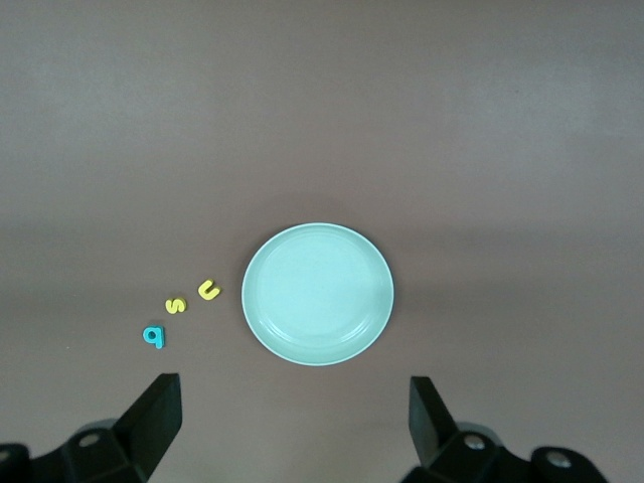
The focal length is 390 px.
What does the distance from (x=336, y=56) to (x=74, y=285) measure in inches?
17.68

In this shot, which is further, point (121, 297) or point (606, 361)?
point (606, 361)

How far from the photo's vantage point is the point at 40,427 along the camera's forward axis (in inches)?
22.00

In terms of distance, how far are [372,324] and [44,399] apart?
1.570ft

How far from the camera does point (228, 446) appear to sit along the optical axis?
0.580 metres

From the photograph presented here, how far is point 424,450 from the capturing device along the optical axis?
4.97 inches

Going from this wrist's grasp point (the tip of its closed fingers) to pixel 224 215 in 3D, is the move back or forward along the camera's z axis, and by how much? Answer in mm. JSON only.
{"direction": "forward", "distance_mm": 340}

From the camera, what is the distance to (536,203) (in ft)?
1.688

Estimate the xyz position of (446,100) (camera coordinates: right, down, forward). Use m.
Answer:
(0.151, -0.178, 0.481)

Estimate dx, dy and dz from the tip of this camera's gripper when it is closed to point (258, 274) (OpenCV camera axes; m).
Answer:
(-0.077, -0.019, 0.351)

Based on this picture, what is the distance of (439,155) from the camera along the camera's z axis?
0.496 metres

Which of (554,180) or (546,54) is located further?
(554,180)

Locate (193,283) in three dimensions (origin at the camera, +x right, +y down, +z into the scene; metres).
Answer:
(-0.176, 0.054, 0.523)

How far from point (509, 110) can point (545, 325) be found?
0.305 meters

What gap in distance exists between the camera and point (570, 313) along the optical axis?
0.552 metres

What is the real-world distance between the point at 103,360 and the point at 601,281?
70.9 cm

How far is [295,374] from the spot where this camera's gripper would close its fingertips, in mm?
416

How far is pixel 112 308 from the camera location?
0.526m

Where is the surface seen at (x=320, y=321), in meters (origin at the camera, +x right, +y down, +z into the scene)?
(-0.006, 0.108, 0.538)

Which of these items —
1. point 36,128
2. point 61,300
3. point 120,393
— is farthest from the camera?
point 120,393

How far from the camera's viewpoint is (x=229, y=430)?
1.883 ft

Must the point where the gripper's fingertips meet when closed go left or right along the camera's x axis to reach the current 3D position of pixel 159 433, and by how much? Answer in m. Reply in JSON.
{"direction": "left", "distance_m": 0.045}

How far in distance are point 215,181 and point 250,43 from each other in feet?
0.555

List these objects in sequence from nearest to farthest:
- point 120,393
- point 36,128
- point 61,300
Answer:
1. point 36,128
2. point 61,300
3. point 120,393

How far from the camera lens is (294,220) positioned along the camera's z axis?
509 mm

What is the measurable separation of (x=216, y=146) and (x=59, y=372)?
15.36 inches
